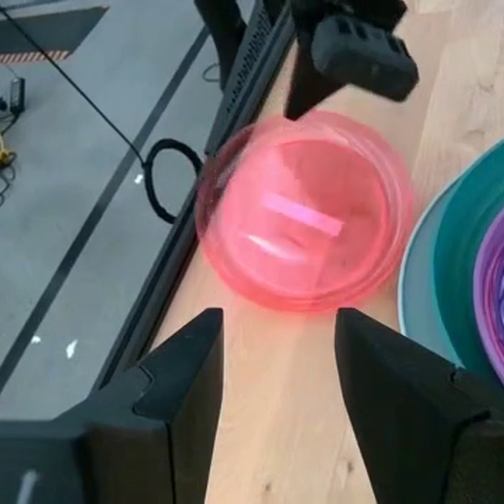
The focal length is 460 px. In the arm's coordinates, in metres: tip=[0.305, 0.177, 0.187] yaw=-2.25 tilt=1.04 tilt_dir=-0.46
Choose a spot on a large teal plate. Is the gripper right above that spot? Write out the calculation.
Large teal plate: at (448, 238)
Going straight down, the gripper lands at: (381, 486)
Gap right in the picture: about 0.068 m
Gap up in the picture: about 0.124 m
Picture right, in the arm's axes = (cos(yaw), sin(yaw)) = (cos(-2.25), sin(-2.25)) = (-0.628, -0.778)
Picture up, in the arm's axes = (-sin(yaw), cos(yaw)) = (0.778, -0.628)
Move = gap right * picture right + gap up * picture up = 0.068 * (-0.628, -0.778) + 0.124 * (0.778, -0.628) = (0.054, -0.131) m
New position = tip + move = (0.305, 0.177) + (0.054, -0.131) = (0.359, 0.046) m
Length of the move = sqrt(0.054^2 + (-0.131)^2) = 0.142 m
Lined up (within 0.02 m)? 0.142 >= 0.02, so no
